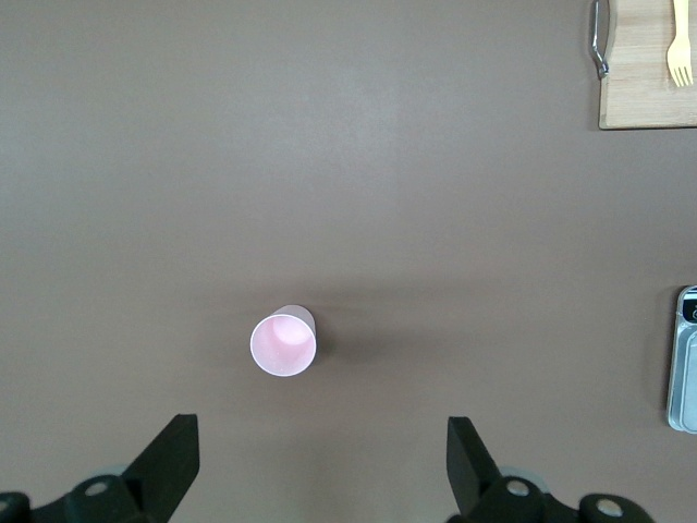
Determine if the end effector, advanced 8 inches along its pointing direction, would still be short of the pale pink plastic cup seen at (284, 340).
yes

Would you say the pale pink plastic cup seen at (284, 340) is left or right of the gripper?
left

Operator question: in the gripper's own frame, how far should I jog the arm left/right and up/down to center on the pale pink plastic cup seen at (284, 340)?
3.2 inches left and 2.9 inches down

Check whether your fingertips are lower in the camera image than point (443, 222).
yes

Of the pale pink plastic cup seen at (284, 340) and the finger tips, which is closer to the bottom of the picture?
the finger tips

